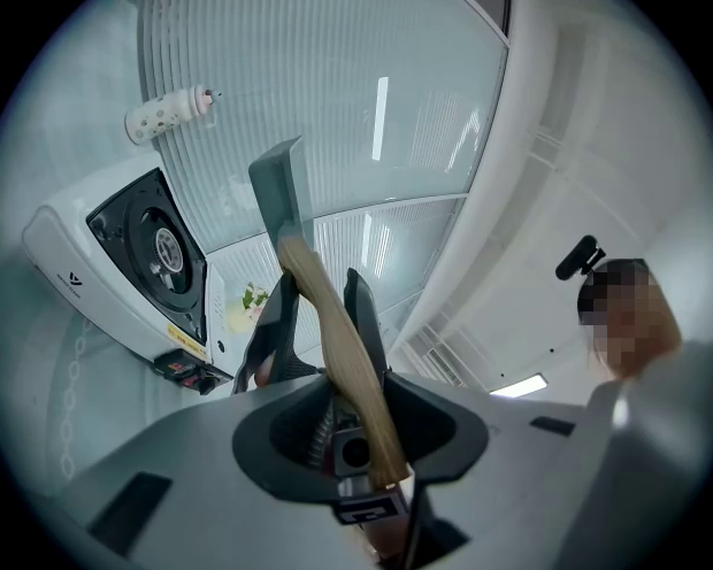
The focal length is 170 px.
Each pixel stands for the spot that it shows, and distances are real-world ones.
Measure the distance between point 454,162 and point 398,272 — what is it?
2.798 feet

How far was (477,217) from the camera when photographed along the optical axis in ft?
4.64

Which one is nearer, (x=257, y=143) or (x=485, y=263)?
(x=257, y=143)

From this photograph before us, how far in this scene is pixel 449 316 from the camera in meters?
3.05

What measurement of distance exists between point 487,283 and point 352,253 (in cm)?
219.2

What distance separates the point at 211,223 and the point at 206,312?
15.40 inches

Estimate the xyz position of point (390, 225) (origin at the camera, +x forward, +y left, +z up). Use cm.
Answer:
(92.4, -18.6, 32.9)

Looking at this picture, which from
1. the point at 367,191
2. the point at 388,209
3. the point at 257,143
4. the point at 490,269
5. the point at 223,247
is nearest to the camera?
the point at 257,143

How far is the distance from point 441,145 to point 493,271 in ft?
6.41

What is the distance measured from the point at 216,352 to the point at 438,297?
268.9 centimetres

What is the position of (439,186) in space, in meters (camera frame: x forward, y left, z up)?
(0.902, -0.494, 0.592)

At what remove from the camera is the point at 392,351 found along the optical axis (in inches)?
135.79

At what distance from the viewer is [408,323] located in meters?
2.55

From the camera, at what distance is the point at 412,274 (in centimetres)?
150.7

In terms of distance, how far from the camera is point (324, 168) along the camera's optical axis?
1.782 feet

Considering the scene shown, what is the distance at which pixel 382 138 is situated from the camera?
0.55m

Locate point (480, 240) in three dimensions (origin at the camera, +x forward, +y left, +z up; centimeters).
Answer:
(189.0, -155.9, 57.1)

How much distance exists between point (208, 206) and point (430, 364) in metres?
3.61

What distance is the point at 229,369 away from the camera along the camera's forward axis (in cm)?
24.0

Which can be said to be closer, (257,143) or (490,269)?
(257,143)

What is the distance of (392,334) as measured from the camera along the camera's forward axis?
8.755 feet

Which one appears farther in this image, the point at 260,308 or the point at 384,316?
the point at 384,316

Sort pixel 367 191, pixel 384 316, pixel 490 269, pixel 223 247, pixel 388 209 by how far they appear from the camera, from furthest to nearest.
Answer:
1. pixel 490 269
2. pixel 384 316
3. pixel 388 209
4. pixel 367 191
5. pixel 223 247
